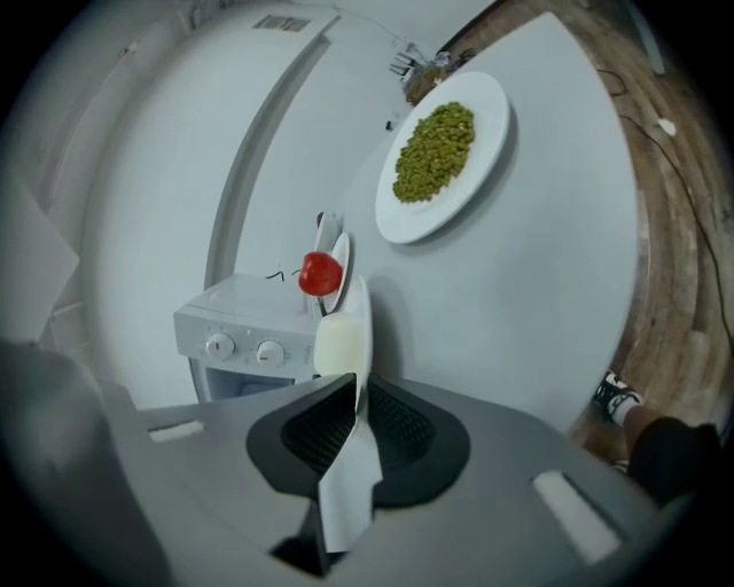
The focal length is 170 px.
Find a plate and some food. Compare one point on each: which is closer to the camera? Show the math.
Plate: pixel (340, 253), depth ≈ 33.1 cm
Food: pixel (319, 278), depth ≈ 28.4 cm
Depths: 28.4 < 33.1
Answer: food
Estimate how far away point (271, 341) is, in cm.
23.6
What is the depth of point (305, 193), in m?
1.186
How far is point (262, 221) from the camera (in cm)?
112.9
